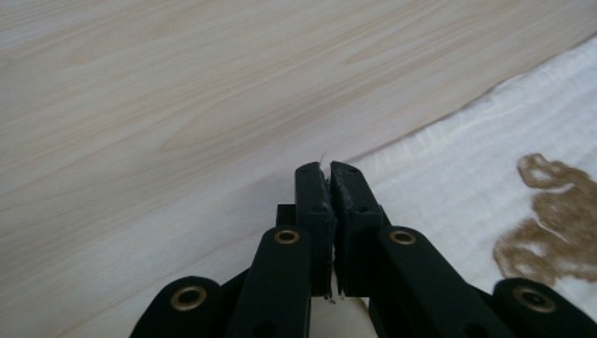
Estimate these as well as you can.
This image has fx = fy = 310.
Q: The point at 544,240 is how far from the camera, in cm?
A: 12.4
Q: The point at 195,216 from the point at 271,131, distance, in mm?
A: 49
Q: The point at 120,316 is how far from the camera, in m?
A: 0.104
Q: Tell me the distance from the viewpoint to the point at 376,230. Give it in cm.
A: 7.8
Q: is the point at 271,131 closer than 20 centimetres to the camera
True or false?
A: true
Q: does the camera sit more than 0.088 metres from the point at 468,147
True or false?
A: true
